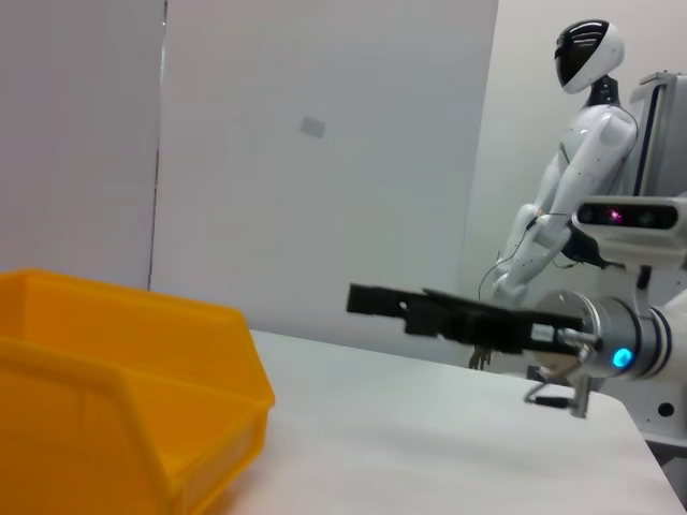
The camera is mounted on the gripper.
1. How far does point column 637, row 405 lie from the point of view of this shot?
2.035 m.
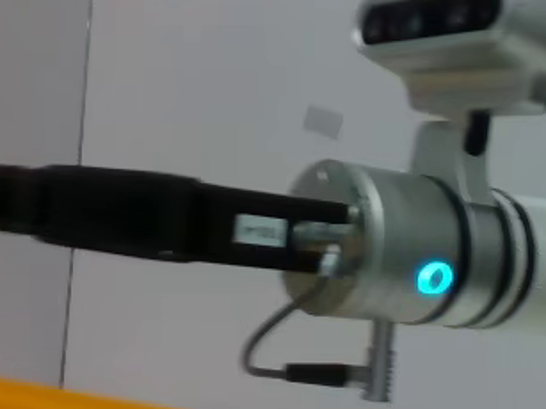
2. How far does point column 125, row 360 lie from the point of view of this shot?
0.921 m.
